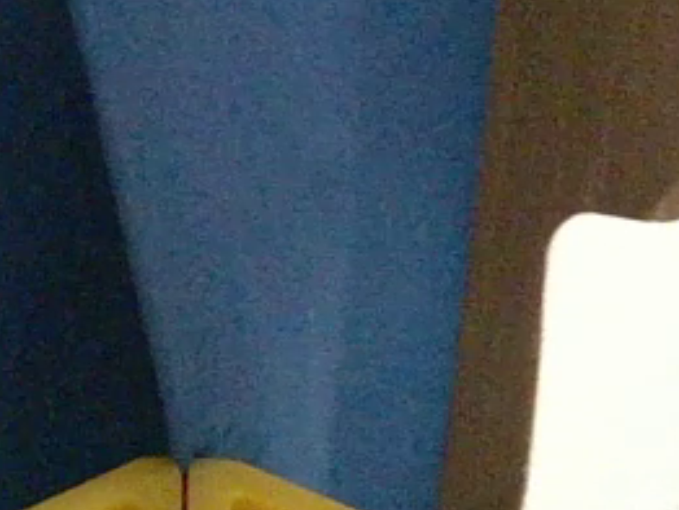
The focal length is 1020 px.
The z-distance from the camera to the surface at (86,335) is 0.18 metres.
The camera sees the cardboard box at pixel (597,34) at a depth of 0.18 metres.
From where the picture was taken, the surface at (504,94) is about 0.20 metres away.
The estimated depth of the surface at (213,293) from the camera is 0.12 metres.
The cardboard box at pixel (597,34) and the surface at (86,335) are 0.10 metres apart.
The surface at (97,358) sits 0.18 metres from the camera.
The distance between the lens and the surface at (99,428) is 0.18 metres.
